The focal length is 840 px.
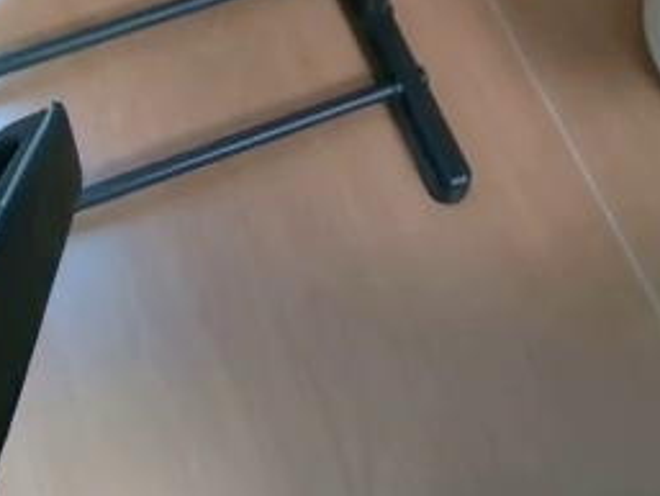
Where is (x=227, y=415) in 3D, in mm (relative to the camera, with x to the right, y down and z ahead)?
(-91, 144, 752)

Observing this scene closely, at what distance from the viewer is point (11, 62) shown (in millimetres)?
812

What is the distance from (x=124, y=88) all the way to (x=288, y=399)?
0.347 meters

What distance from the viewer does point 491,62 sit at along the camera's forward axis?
86.4 cm

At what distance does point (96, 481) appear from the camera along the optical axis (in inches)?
28.83

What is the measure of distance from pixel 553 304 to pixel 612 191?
133 mm

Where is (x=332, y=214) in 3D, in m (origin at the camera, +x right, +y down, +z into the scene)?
(0.001, -0.033, 0.809)

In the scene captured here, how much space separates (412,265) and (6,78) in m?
0.445

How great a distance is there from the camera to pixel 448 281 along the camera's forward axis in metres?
0.794

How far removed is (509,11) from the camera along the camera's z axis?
88.3cm

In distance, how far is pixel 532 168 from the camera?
831 millimetres

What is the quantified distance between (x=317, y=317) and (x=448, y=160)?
19.1cm

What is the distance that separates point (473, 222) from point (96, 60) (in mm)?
412

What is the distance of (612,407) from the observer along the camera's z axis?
2.515 feet

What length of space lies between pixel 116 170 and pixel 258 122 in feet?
0.476

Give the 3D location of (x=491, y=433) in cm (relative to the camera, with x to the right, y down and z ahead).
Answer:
(14.0, 16.0, 75.6)

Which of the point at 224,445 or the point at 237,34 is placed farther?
the point at 237,34

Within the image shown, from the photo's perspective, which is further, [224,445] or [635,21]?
[635,21]

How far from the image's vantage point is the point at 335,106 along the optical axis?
81.5cm

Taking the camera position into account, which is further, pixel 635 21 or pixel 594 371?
pixel 635 21

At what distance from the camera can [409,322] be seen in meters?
0.782
